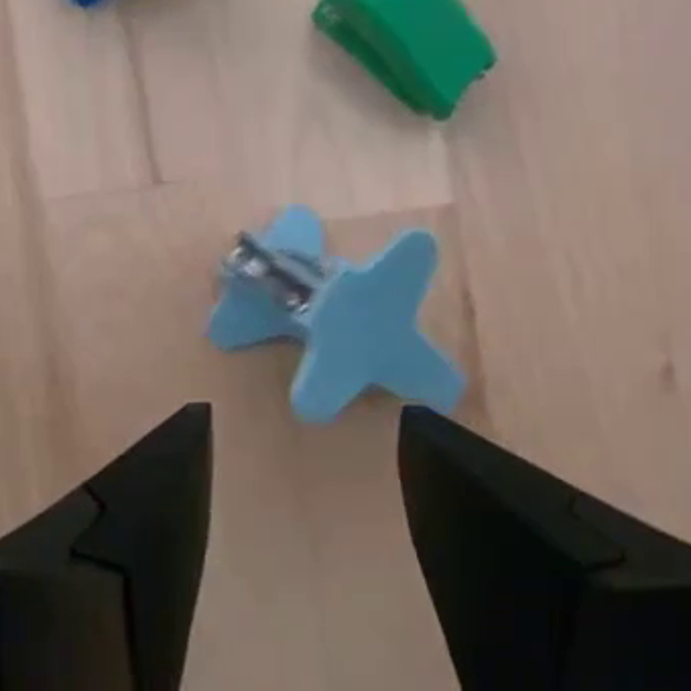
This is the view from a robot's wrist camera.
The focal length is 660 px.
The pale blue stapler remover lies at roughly 4.1 inches from the camera.
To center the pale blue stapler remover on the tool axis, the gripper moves 0.0 inches right and 0.9 inches up.
